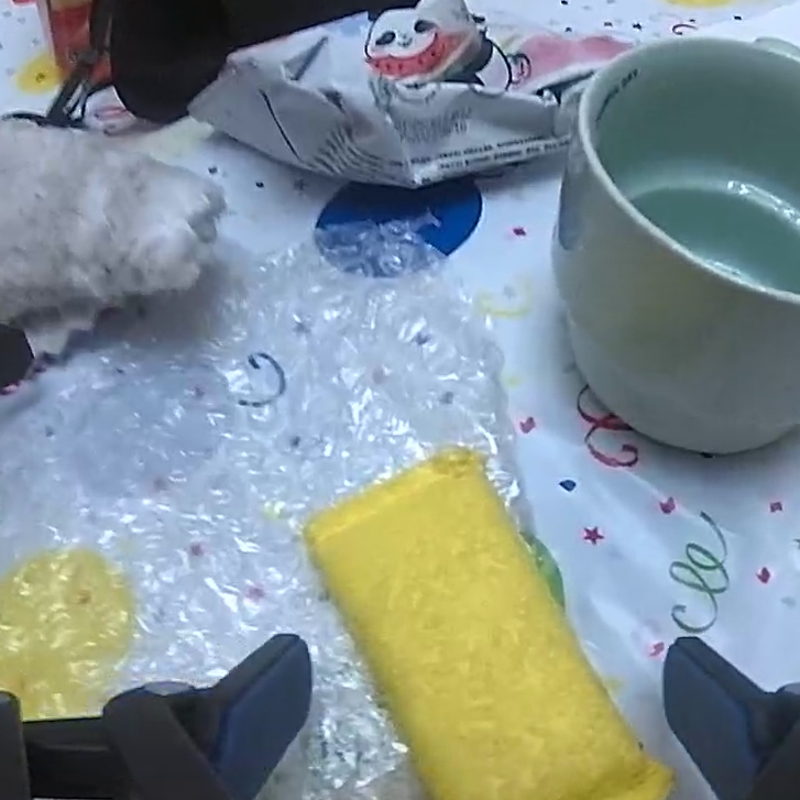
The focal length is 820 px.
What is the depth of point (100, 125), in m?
0.263
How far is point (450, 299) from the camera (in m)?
0.229
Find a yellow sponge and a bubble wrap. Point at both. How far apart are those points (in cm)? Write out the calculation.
Yellow sponge: pixel (484, 658), depth ≈ 15.7 cm
Bubble wrap: pixel (336, 394), depth ≈ 21.2 cm
Difference in the image plane ≈ 6.8 cm
Depth difference = 21.2 - 15.7 = 5.5 cm
Straight-line distance = √(difference in the image plane² + depth difference²) = √(6.8² + 5.5²) = 8.7 cm
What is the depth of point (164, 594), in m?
0.182
